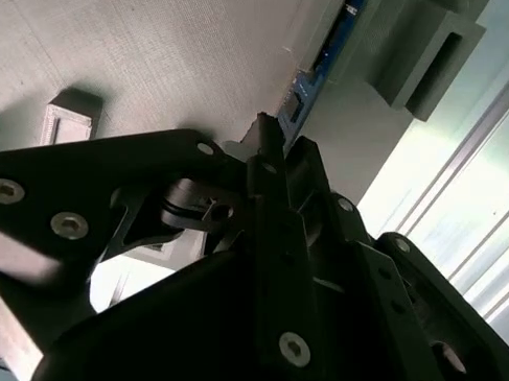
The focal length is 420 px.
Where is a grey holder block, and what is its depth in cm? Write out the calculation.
Location: (72, 114)
Endpoints: (45, 114), (96, 124)
Size in pixels = sqrt((96 - 45)^2 + (124 - 114)^2) = 52 px
Real size: about 1.9 cm
Depth = focal length * real size / size in pixels = 420 * 1.9 / 52 = 15.3 cm
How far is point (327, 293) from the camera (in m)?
0.093
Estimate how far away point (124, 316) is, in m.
0.067
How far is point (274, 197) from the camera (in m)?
0.110
